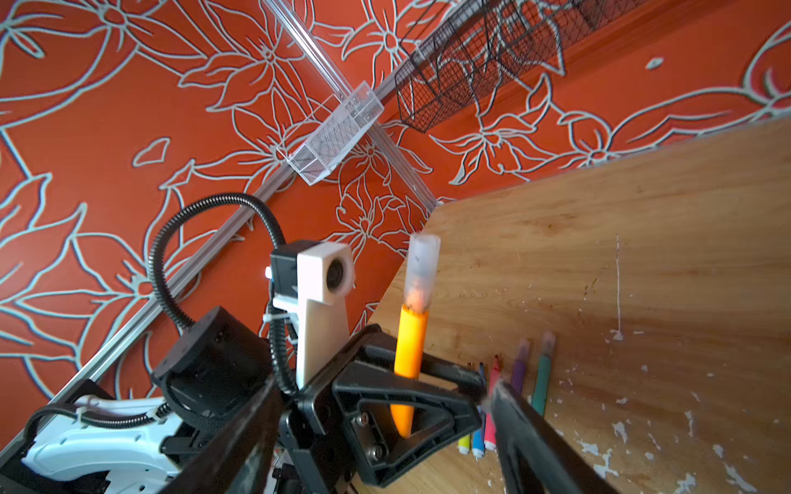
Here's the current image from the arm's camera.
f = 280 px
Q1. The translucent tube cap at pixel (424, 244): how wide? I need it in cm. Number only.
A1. 1.5

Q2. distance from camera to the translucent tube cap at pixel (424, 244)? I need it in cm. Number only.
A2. 13.7

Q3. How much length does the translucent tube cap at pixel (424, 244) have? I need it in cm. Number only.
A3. 3.9

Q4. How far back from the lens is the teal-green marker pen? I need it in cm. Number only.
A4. 40.7

